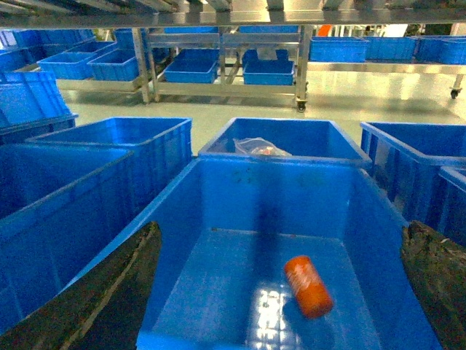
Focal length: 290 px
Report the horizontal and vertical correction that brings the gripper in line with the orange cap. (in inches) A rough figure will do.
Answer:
right 4 and down 11
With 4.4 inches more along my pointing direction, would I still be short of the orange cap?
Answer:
yep
